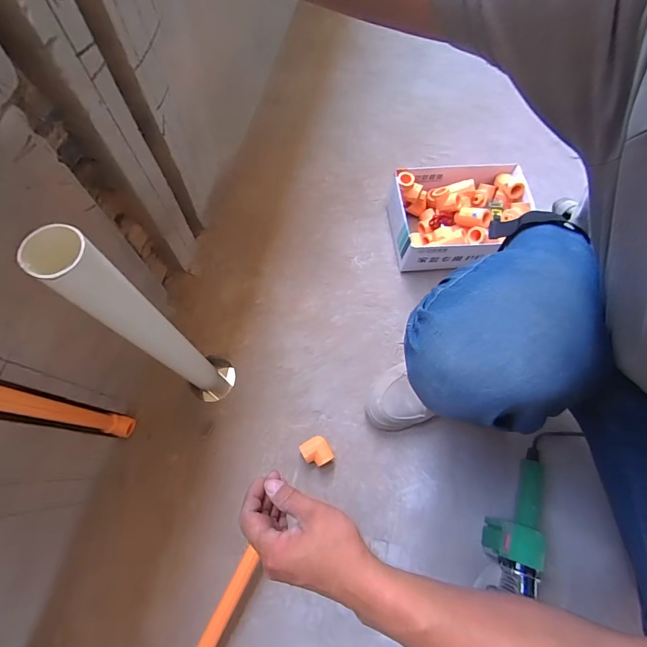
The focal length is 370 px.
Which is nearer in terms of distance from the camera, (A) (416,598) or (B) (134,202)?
(A) (416,598)

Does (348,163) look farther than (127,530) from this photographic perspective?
Yes

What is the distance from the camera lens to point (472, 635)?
0.301 metres

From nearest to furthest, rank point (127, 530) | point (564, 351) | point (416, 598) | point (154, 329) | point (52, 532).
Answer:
point (564, 351) → point (416, 598) → point (154, 329) → point (52, 532) → point (127, 530)

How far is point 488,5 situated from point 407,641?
1.418 ft

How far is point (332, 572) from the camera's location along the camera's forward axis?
1.059ft

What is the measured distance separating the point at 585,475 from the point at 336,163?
84.2cm

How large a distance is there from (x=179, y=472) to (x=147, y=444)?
80 mm

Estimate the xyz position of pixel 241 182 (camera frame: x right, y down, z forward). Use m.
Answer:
(-0.187, -0.323, 0.850)

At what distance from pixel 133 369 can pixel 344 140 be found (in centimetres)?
72.3

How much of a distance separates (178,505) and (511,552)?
545 mm

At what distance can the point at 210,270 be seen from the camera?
2.627ft

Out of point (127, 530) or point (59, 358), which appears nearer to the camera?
point (59, 358)

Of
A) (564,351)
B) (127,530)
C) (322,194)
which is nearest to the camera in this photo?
(564,351)

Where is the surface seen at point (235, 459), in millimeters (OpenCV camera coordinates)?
(-162, 251, 686)

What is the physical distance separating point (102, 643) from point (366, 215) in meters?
0.936

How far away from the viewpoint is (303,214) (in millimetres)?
869

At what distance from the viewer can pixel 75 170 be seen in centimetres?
53.3

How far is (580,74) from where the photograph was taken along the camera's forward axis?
181 mm

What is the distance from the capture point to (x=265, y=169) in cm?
88.2

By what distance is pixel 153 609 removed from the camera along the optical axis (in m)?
0.608

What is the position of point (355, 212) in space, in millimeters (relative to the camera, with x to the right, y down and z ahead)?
(76, -262, 880)

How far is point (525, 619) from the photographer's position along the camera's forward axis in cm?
31.1
